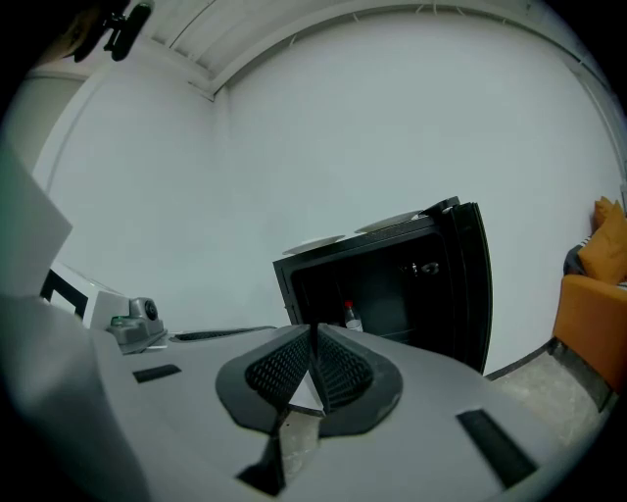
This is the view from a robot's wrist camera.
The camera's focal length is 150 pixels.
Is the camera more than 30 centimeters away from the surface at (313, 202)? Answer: Yes
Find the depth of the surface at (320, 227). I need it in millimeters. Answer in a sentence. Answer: The z-distance from the camera to the surface at (320, 227) is 648 millimeters.
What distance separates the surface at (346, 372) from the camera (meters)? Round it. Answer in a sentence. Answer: The depth of the surface at (346, 372) is 0.07 meters.
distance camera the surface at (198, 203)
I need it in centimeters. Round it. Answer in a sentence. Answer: The surface at (198, 203) is at a depth of 68 centimeters.
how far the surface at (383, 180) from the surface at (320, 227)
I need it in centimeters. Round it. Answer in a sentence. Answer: The vector from the surface at (383, 180) to the surface at (320, 227) has a length of 33 centimeters.
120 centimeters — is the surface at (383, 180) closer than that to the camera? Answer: Yes
